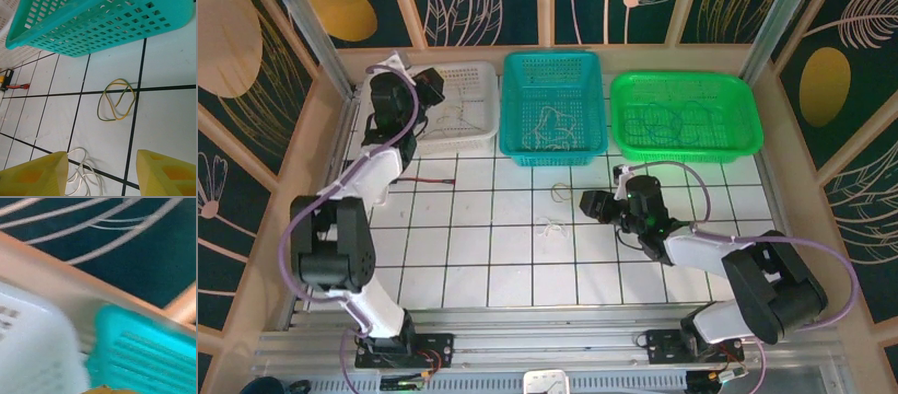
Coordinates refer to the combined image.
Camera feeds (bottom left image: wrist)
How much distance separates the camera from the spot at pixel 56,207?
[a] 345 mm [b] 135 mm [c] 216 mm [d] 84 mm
a
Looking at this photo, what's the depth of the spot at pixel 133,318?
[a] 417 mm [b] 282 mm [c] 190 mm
a
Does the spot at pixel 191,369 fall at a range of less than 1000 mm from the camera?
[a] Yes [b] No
a
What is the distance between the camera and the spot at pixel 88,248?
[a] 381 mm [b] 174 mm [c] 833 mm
a
